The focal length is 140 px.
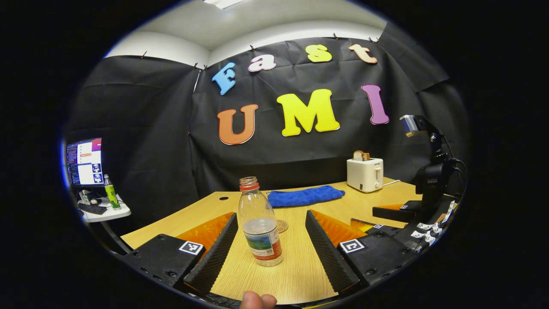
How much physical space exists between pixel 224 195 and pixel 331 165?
60.4 centimetres

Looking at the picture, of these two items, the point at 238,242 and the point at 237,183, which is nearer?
the point at 238,242

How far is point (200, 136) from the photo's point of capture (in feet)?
2.595

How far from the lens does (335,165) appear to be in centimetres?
66.9

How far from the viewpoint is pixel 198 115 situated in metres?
0.811

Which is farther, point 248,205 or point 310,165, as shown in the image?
point 310,165

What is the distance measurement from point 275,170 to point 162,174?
26.28 inches

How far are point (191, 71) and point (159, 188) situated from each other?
43.37 inches

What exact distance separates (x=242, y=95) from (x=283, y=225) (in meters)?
0.853

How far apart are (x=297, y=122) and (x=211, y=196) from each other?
0.661 metres

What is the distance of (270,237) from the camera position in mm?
172

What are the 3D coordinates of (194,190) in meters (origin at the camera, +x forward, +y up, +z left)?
(0.756, -0.257, 0.522)

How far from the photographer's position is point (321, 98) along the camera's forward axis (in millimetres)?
666

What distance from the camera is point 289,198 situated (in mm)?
520

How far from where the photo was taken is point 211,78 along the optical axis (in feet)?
2.882

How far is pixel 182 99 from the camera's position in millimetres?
755

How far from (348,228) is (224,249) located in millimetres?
112

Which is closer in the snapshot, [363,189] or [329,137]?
[363,189]

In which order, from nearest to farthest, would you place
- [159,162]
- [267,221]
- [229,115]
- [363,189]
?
[267,221] → [363,189] → [159,162] → [229,115]

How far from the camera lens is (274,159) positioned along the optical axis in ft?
2.358

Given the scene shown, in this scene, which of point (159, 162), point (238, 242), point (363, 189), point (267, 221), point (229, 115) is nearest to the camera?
point (267, 221)

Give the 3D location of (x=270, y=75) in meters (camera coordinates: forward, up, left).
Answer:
(0.743, 0.601, 0.021)

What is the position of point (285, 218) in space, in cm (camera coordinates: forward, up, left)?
(39.0, -22.6, -3.5)
